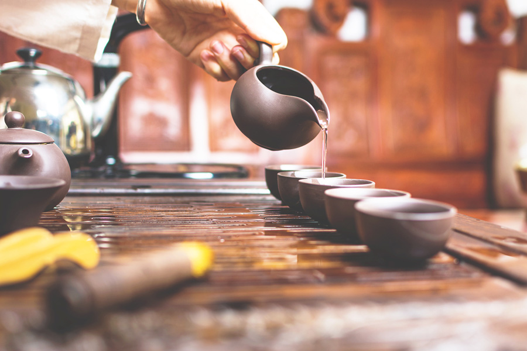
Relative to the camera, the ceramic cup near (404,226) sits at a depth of 39.3 cm.
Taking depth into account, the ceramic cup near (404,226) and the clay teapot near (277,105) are 18.8 cm apart.
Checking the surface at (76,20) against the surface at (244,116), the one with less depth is the surface at (244,116).
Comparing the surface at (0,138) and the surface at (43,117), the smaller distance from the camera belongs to the surface at (0,138).
